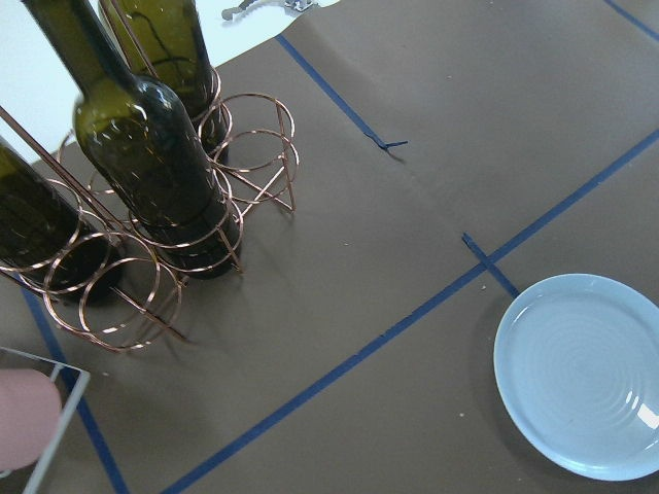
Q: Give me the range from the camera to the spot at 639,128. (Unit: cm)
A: 55.6 cm
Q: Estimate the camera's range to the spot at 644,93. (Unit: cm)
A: 57.4 cm
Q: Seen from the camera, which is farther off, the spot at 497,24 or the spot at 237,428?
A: the spot at 497,24
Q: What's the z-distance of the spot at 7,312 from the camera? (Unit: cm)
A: 52.3 cm
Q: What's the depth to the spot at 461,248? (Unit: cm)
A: 51.5 cm
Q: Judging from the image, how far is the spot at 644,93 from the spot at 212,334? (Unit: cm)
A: 57.7 cm
